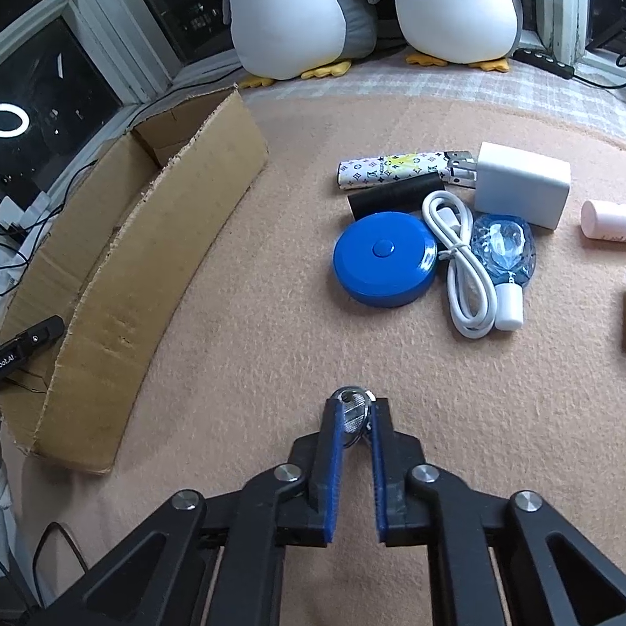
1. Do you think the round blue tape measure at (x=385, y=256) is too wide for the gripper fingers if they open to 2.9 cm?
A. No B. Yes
B
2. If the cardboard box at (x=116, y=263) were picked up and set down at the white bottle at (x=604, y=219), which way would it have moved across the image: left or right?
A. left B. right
B
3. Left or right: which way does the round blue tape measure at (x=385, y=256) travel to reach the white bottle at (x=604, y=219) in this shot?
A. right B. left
A
